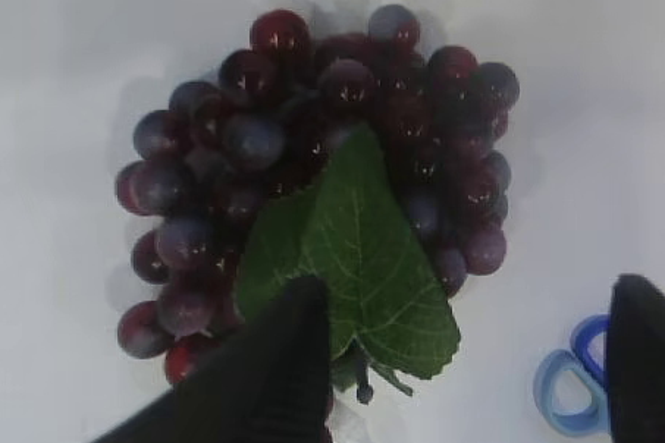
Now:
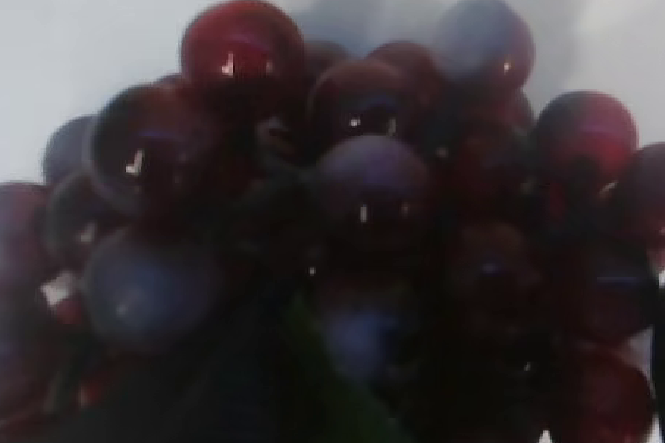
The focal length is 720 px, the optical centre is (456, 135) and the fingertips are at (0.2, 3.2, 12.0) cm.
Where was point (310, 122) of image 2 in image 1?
[312, 68]
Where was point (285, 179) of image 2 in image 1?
[302, 96]
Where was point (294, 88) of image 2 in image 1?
[304, 52]
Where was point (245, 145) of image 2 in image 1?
[284, 79]
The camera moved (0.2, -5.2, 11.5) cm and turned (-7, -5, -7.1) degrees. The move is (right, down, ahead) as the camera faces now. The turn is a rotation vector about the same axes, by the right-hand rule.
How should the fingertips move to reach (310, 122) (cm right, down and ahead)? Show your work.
Same point in image 1: (312, 68)
Lens distortion: small
Corrected for the turn = (312, 68) rotated by (7, 5, 7.1) degrees = (389, -34)
Shift in y = -34 - 122 = -156 px
Pixels from centre = -34 - 135 = -169 px
Depth = (focal length · move down - pixels from centre · move ahead) / shift = (720 · (-5.2) - (-169) · 11.5) / (-156) = (-3744 - (-1943.5)) / (-156) = -1800.5 / (-156) = 11.5 cm
Right of the camera = (x - centre x) · depth / focal length = (310 - 456) · 11.5 / 720 = -2.3 cm
Down from the camera = (y - centre y) · depth / focal length = (122 - 135) · 11.5 / 720 = -0.2 cm
From the fingertips = (right, down, depth) - fingertips = (-2.3, -0.2, 11.5) - (0.2, 3.2, 12.0) = (-2.5, -3.4, -0.5) cm
Between the fingers? no
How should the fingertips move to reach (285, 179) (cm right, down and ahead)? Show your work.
Same point in image 1: (302, 96)
Lens distortion: small
Corrected for the turn = (302, 96) rotated by (7, 5, 7.1) degrees = (376, -7)
Shift in y = -7 - 179 = -186 px
Pixels from centre = -7 - 135 = -142 px
Depth = (focal length · move down - pixels from centre · move ahead) / shift = (720 · (-5.2) - (-142) · 11.5) / (-186) = (-3744 - (-1633)) / (-186) = -2111 / (-186) = 11.3 cm
Right of the camera = (x - centre x) · depth / focal length = (285 - 456) · 11.3 / 720 = -2.7 cm
Down from the camera = (y - centre y) · depth / focal length = (179 - 135) · 11.3 / 720 = 0.7 cm
From the fingertips = (right, down, depth) - fingertips = (-2.7, 0.7, 11.3) - (0.2, 3.2, 12.0) = (-2.9, -2.5, -0.7) cm
Between the fingers? no
